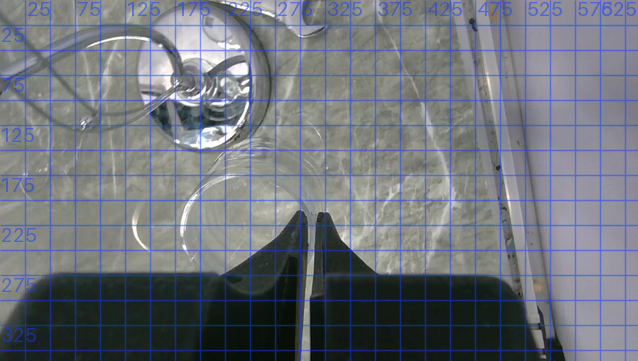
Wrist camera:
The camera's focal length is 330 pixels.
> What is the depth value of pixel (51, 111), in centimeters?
40.2 centimetres
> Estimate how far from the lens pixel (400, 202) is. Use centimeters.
31.7 centimetres
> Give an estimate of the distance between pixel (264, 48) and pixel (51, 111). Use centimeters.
29.9 centimetres
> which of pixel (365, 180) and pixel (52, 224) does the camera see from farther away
pixel (52, 224)
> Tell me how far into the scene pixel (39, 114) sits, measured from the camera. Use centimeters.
40.7 centimetres
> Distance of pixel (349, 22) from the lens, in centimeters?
29.2 centimetres
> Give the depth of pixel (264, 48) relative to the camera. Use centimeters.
31.6 centimetres
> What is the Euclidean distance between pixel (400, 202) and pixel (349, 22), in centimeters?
17.4 centimetres
